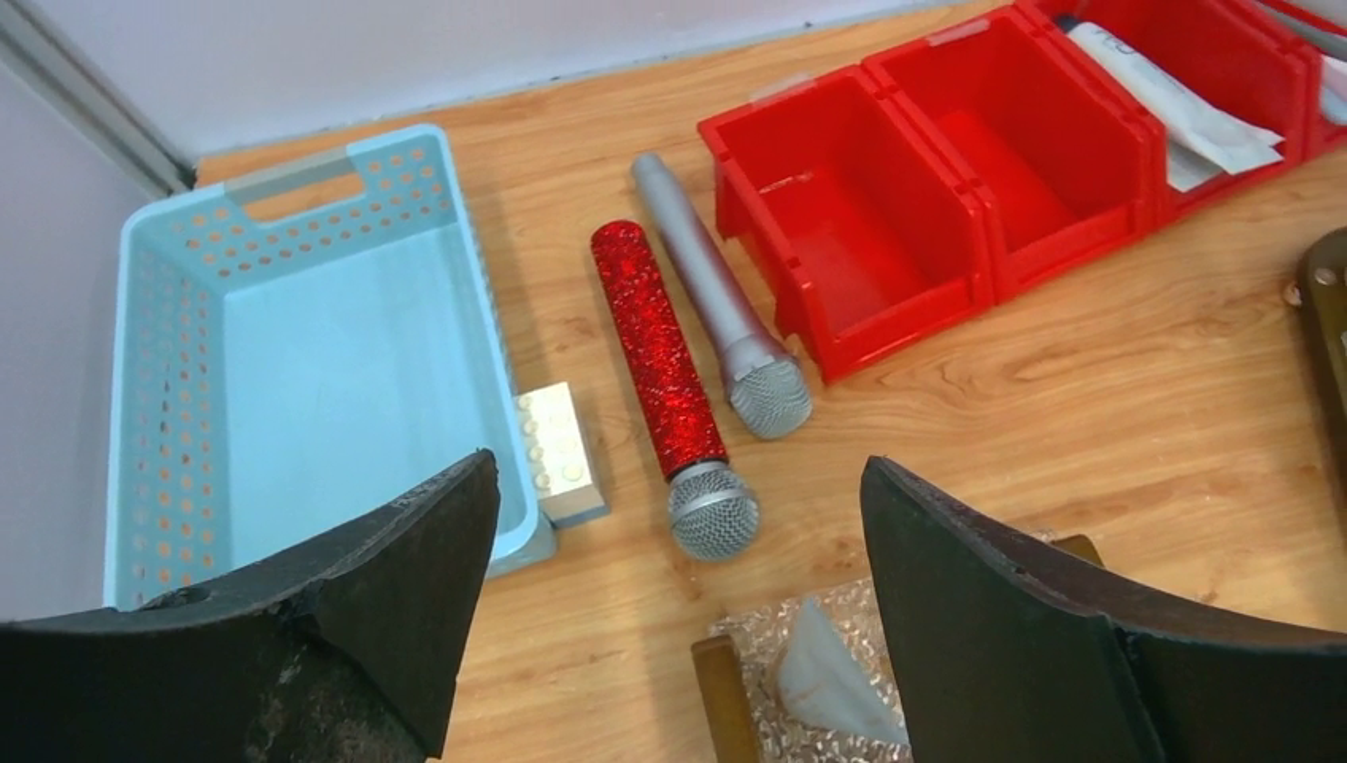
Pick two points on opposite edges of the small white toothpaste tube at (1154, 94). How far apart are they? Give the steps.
True size ≈ 13.4 cm
Edge pixels: (1083, 51), (1269, 164)
Size in pixels = √((1269 - 1083)² + (164 - 51)²) = 218 px
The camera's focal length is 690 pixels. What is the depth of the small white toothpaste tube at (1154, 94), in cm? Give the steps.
Depth = focal length · true size / size in pixels = 690 · 13.4 / 218 = 42.4 cm
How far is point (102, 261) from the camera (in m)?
0.499
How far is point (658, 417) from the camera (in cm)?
39.8
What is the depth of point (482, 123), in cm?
56.3
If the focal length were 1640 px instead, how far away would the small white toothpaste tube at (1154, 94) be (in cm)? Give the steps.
Depth = focal length · true size / size in pixels = 1640 · 13.4 / 218 = 100.8 cm
